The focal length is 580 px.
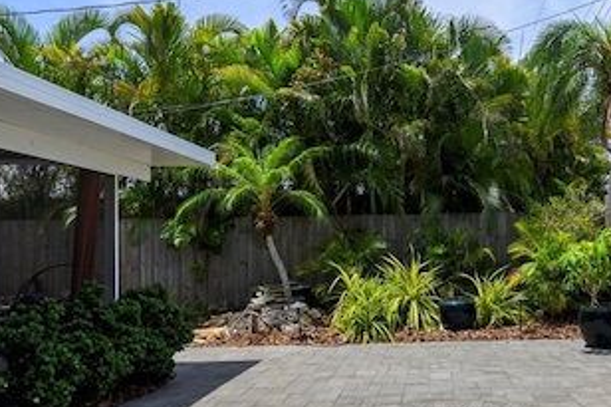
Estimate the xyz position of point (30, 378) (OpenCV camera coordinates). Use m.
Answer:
(-1.73, 1.15, 4.21)

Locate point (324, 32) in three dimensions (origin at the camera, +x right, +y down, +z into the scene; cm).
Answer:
(41, -291, 1033)

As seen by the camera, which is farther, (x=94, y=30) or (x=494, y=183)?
(x=94, y=30)

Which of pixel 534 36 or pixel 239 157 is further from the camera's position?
pixel 239 157

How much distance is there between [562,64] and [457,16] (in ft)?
12.8

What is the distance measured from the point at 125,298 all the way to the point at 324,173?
16.5 feet

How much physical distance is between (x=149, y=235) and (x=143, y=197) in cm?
67

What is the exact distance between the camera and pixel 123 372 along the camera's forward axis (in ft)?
16.4

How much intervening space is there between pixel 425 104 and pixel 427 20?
159 centimetres

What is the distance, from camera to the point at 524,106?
1002 cm

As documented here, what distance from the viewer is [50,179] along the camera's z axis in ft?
21.1

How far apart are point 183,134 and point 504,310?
6.57 meters

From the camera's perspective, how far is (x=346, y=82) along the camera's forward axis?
391 inches

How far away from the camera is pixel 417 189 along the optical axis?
397 inches

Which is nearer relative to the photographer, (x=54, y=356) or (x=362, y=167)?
(x=54, y=356)

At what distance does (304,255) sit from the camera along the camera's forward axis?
1031 cm

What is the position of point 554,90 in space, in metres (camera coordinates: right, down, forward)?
(3.22, -1.48, 7.13)

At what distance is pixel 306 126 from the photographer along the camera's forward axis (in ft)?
34.1

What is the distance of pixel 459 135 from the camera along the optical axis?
983 cm

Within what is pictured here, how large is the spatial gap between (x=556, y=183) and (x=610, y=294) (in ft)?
15.0

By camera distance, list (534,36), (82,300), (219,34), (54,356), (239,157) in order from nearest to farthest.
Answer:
(54,356) < (82,300) < (534,36) < (239,157) < (219,34)

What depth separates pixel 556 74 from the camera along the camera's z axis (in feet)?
23.0

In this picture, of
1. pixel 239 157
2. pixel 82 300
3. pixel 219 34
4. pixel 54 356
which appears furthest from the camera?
pixel 219 34
